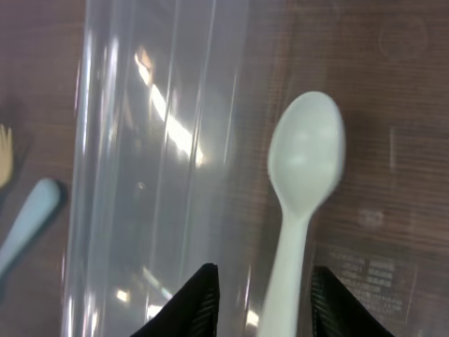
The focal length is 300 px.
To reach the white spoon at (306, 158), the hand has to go right.
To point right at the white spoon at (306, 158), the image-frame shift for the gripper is up.
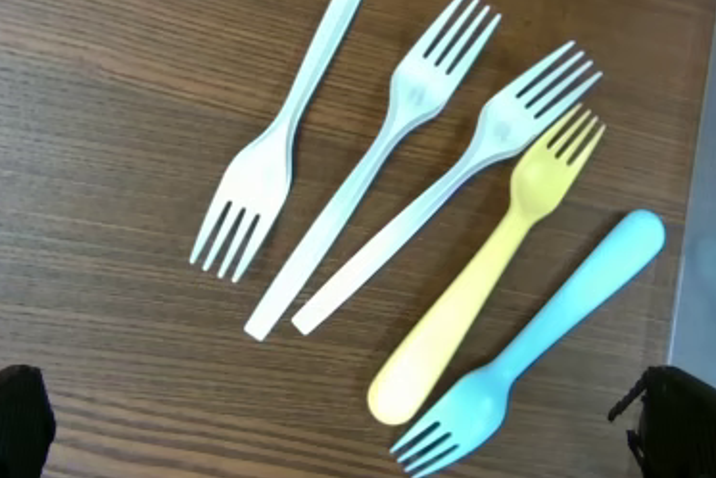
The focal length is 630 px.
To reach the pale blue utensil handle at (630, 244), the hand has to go right.
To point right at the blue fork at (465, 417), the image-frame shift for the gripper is down.
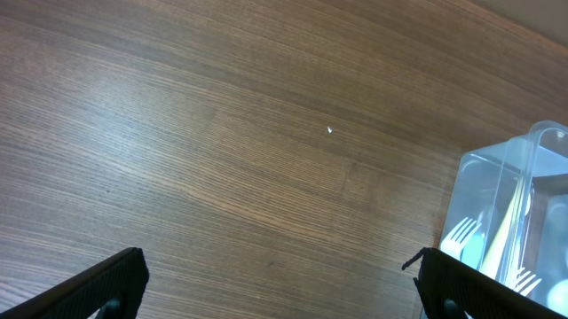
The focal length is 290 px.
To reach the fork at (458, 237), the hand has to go right.
